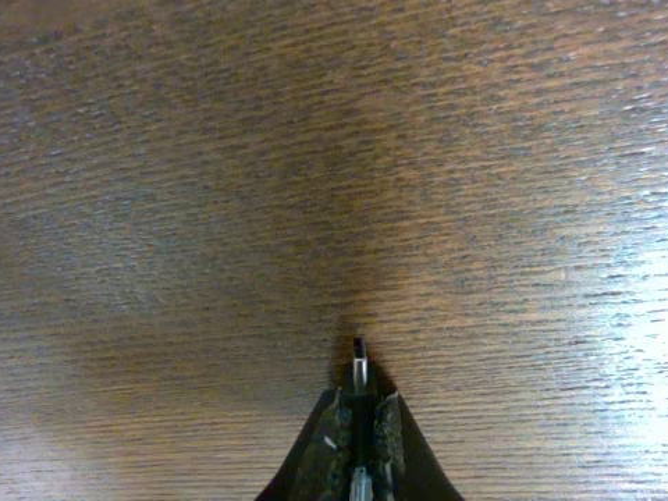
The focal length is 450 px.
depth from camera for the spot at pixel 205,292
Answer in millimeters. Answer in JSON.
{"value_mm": 94}
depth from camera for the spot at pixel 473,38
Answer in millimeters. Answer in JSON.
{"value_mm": 64}
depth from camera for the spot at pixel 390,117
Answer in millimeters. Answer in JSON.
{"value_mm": 71}
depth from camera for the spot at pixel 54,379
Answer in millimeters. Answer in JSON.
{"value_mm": 116}
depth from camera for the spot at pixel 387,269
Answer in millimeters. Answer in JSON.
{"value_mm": 82}
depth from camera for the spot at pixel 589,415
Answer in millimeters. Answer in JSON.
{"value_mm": 85}
